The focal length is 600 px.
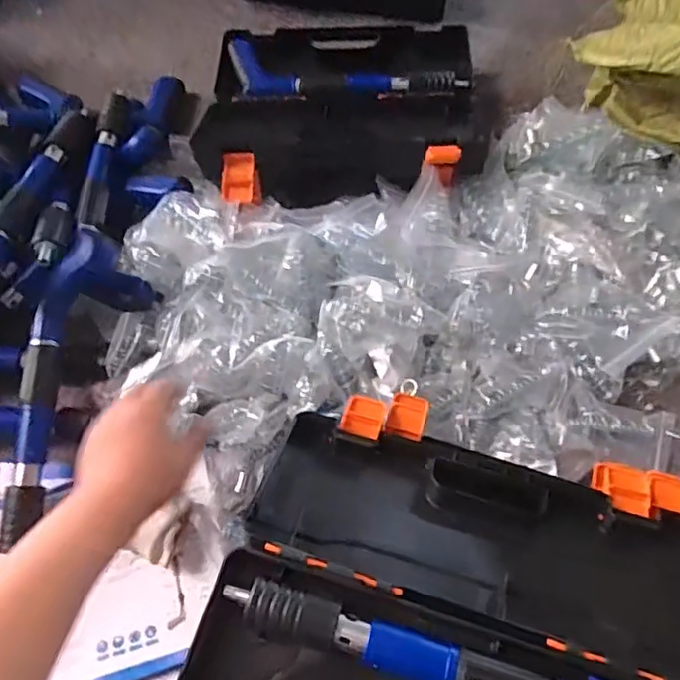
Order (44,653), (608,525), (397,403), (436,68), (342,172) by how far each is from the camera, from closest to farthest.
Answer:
(44,653), (608,525), (397,403), (342,172), (436,68)

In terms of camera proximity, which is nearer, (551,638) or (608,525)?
(551,638)

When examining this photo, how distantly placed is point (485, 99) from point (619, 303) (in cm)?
38.4

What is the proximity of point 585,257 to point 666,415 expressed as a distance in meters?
0.184

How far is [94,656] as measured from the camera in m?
0.542

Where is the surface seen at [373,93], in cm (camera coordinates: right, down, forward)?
(4.3, -32.1, 77.8)

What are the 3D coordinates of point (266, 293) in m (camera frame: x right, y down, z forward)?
(-0.078, -0.049, 0.633)

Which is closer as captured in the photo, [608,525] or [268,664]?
[268,664]

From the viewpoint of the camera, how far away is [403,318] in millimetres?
599

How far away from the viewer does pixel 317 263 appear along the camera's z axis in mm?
654

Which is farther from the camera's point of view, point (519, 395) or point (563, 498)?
point (519, 395)

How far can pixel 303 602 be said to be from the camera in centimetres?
38.9

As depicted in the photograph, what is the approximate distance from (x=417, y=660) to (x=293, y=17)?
0.962 m

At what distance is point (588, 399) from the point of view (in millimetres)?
621

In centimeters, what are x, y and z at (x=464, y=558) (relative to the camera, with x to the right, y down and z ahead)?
(9.0, 15.8, 43.1)

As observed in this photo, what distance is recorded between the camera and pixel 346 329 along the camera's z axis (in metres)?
0.602

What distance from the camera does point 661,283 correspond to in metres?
0.661

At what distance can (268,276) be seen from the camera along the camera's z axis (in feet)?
2.084

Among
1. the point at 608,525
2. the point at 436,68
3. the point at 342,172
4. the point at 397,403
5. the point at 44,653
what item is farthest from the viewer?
the point at 436,68

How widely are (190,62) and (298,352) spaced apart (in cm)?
59.9

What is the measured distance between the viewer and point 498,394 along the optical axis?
0.613 m

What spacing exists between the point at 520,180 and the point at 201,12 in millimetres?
712

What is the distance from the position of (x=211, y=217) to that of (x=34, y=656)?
1.458ft
